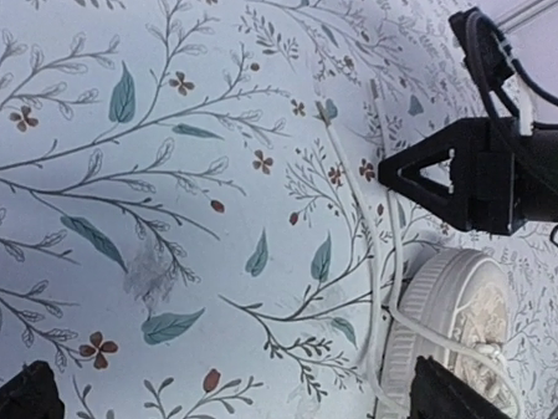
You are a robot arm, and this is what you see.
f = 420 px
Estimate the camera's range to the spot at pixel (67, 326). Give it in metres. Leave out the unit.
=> 0.149
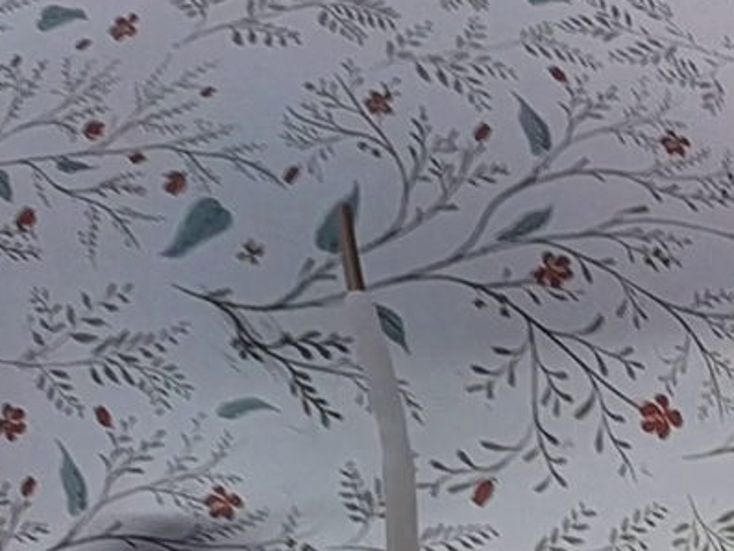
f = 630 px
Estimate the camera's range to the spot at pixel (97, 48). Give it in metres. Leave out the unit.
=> 0.292
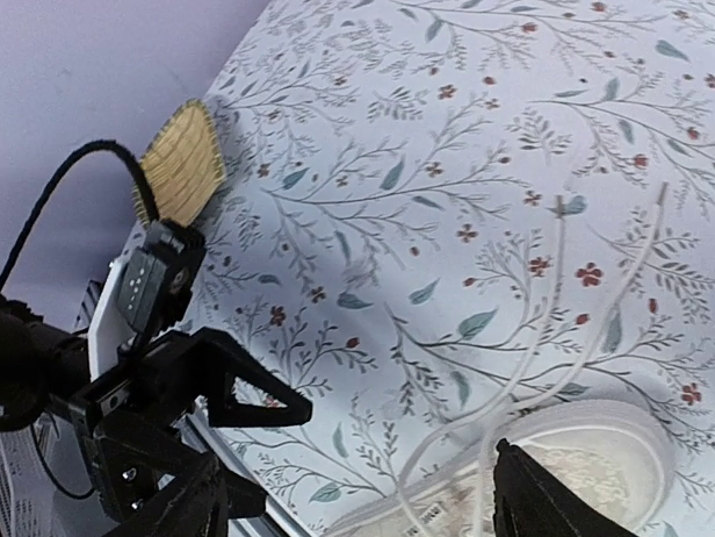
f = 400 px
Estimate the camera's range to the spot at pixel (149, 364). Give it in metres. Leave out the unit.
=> 0.188
